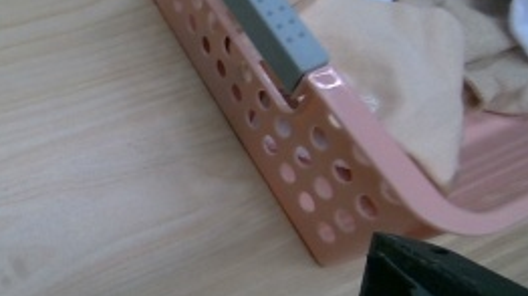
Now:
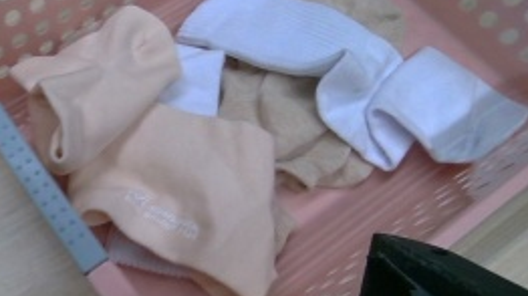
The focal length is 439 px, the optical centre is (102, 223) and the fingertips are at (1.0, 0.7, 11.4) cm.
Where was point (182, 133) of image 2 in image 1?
[363, 12]
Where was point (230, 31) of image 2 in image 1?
out of view
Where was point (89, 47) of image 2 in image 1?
out of view
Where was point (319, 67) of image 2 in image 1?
out of view
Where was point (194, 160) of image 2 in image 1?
[376, 37]
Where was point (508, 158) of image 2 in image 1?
out of view
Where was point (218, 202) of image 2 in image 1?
[405, 77]
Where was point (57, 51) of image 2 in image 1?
out of view
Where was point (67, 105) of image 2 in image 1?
out of view
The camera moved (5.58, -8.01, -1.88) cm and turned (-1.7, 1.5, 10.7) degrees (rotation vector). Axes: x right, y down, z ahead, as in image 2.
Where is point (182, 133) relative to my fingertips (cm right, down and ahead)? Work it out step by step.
In image 1: (363, 12)
Lens distortion: small
Without the rotation = (363, 12) rotated by (1.7, -1.5, -10.7) degrees = (307, -45)
Disparity in y = -45 − 133 = -178 px
Pixels from centre = -45 − 223 = -268 px
Depth = (focal length × move down − pixels from centre × move ahead) ÷ disparity = (439 × (-8.01) − (-268) × (-1.88)) ÷ (-178) = (-3516.39 − 503.84) ÷ (-178) = -4020.23 ÷ (-178) = 22.6 cm
Right of the camera = (x − centre x) × depth ÷ focal length = (182 − 102) × 22.6 ÷ 439 = 4.1 cm
Down from the camera = (y − centre y) × depth ÷ focal length = (133 − 223) × 22.6 ÷ 439 = -4.6 cm
From the fingertips = (right, down, depth) − fingertips = (4.1, -4.6, 22.6) − (1.0, 0.7, 11.4) = (3.1, -5.3, 11.2) cm
Between the fingers? no
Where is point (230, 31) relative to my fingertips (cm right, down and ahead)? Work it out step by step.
In image 1: out of view, so can't triangulate
Estimated depth ≈ 26.2 cm
Right of the camera ≈ 7.7 cm
Down from the camera ≈ -11.6 cm
From the fingertips = (right, down, depth) − fingertips = (7.7, -11.6, 26.2) − (1.0, 0.7, 11.4) = (6.7, -12.3, 14.8) cm
Between the fingers? no
